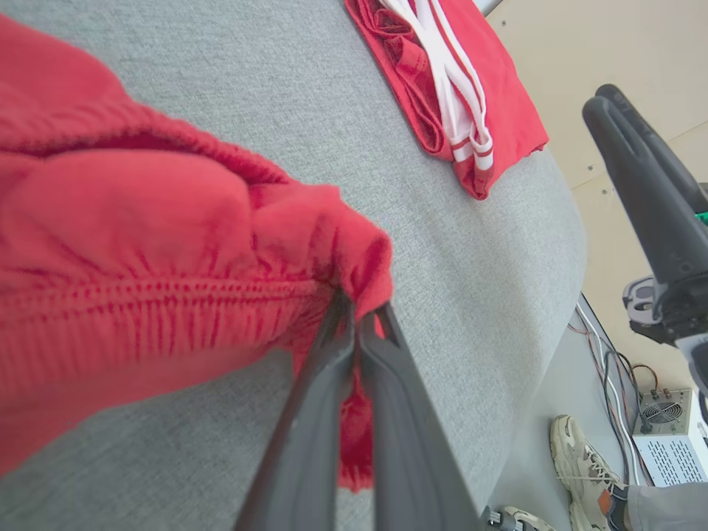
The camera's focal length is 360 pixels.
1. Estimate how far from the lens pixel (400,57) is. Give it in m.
0.243 m
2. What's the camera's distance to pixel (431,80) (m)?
0.246 m
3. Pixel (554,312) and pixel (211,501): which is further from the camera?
pixel (554,312)
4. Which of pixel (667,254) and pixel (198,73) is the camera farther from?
pixel (198,73)
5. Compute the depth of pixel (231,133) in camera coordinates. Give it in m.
0.161 m
